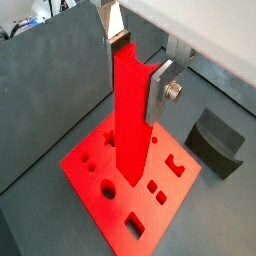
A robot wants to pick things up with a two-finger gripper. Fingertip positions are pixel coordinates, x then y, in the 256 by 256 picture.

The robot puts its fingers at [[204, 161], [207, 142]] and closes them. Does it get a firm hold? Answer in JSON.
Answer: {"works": true}

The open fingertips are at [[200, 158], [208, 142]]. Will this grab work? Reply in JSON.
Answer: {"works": true}

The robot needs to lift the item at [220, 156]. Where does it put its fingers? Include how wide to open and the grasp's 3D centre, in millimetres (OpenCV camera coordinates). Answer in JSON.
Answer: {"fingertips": [[215, 172], [217, 147]], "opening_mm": 57, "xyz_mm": [225, 57, 383]}

